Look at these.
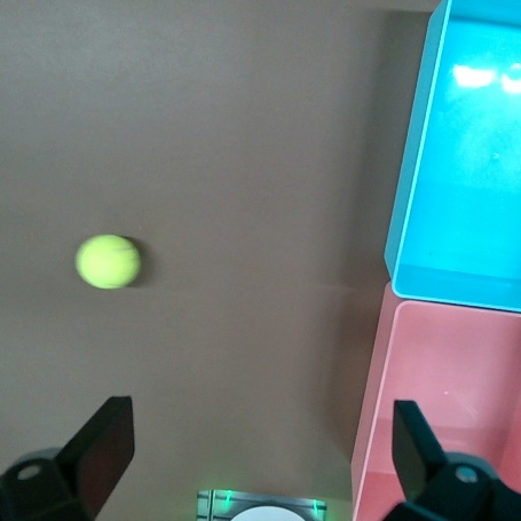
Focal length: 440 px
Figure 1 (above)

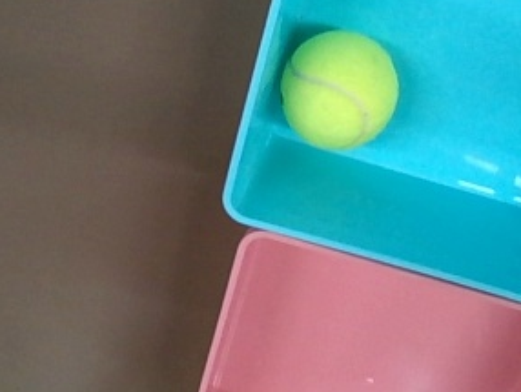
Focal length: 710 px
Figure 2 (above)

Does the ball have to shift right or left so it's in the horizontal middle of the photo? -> Left.
